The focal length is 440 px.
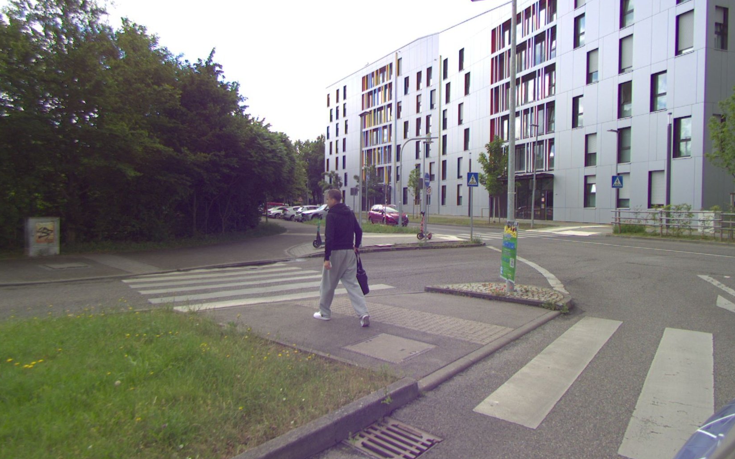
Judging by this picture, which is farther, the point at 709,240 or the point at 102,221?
the point at 709,240

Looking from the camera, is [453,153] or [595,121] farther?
[453,153]

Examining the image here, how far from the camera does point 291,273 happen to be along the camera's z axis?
10942mm

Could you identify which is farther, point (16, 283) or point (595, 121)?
point (595, 121)

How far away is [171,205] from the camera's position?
733 inches

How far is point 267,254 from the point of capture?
1511cm

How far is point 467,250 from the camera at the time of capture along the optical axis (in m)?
16.4

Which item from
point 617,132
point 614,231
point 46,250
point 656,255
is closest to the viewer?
point 46,250

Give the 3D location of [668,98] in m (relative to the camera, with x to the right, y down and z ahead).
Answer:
(17.75, -7.47, 26.45)

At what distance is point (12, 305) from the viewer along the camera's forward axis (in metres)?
6.94

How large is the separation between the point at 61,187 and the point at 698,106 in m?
30.5

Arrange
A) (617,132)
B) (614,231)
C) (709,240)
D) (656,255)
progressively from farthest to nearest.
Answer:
(617,132)
(614,231)
(709,240)
(656,255)

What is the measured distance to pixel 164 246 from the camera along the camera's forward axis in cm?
1655

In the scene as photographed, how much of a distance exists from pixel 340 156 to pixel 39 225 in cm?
6320

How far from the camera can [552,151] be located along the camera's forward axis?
35.9 m

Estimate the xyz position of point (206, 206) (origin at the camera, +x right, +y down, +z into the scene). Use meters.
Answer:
(-7.89, -1.07, 21.45)

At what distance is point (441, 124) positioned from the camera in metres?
51.4

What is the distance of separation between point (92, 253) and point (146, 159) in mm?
3847

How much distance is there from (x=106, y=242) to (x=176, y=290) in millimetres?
9876

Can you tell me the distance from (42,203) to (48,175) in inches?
50.0

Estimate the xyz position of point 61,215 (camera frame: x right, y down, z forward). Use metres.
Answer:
(-10.95, -0.49, 15.53)

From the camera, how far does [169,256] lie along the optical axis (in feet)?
46.0

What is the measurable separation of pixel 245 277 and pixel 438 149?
4453 cm
